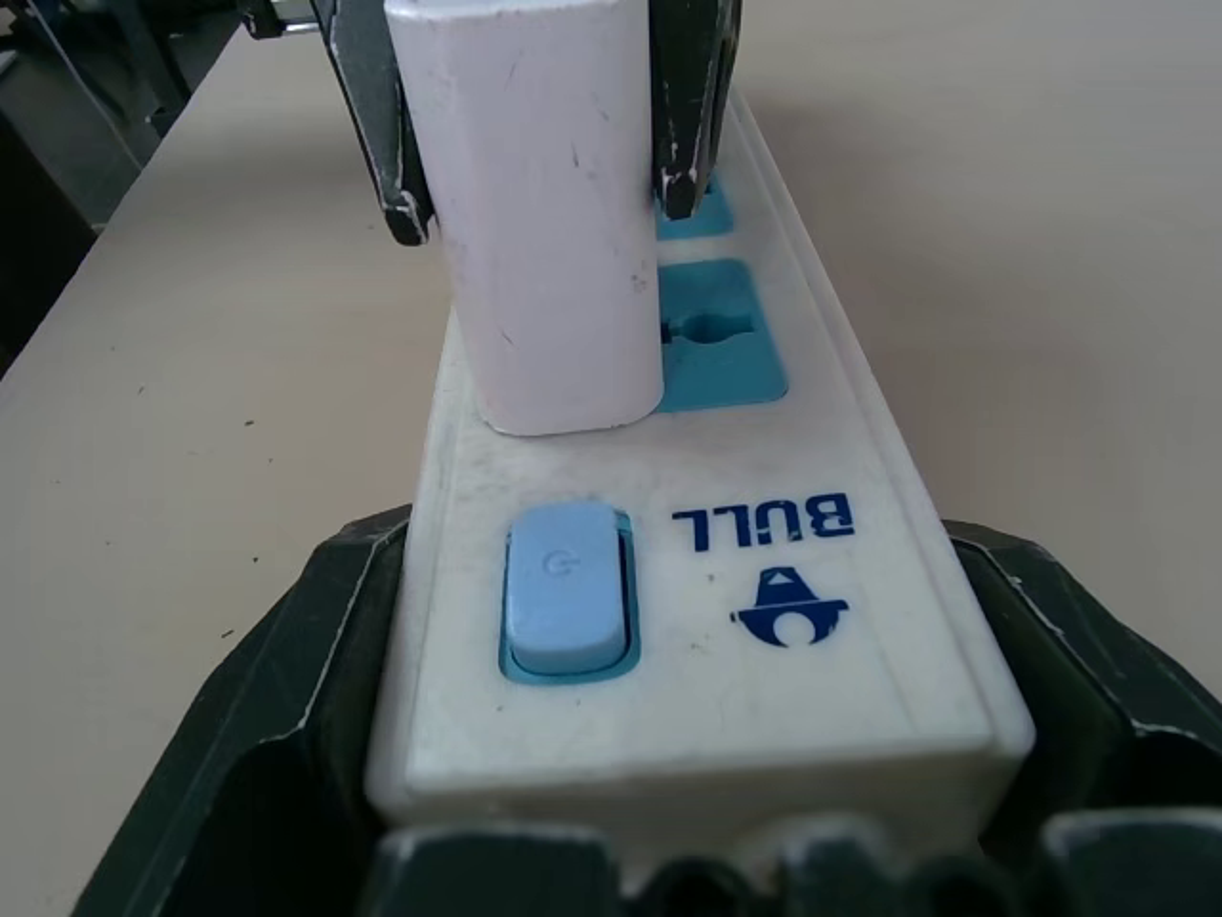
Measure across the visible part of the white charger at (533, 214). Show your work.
Physical span ~ 2.2 cm
Edges: (437, 218), (653, 211)
Apparent span = sqrt((653 - 437)**2 + (218 - 211)**2) = 216 px
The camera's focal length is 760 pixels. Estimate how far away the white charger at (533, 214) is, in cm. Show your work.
Distance = focal length * physical span / apparent span = 760 * 2.2 / 216 = 7.7 cm
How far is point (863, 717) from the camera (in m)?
0.06
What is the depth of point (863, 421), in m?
0.09
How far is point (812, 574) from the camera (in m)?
0.07
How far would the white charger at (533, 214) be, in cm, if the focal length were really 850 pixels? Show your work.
Distance = focal length * physical span / apparent span = 850 * 2.2 / 216 = 8.7 cm
